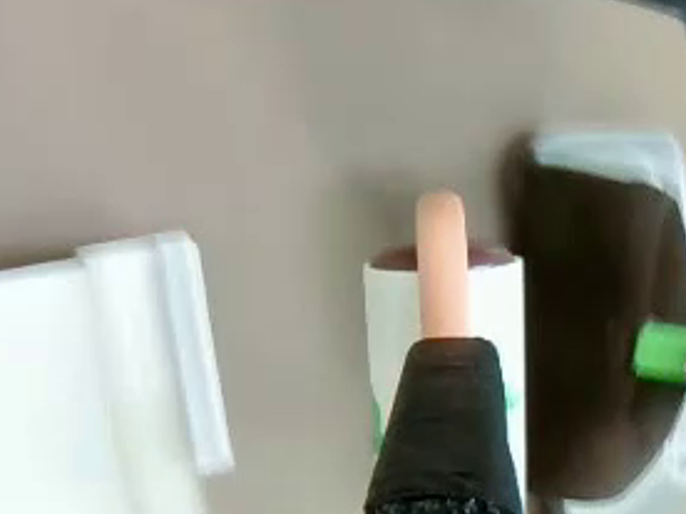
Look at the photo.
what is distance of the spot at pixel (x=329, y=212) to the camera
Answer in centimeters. roughly 48cm
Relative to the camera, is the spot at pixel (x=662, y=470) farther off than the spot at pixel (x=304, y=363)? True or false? true
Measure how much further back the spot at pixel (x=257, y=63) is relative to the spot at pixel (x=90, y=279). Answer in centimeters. roughly 17cm
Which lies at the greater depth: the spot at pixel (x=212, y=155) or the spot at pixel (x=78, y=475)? the spot at pixel (x=212, y=155)
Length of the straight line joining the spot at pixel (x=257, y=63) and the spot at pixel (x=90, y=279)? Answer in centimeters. roughly 20cm
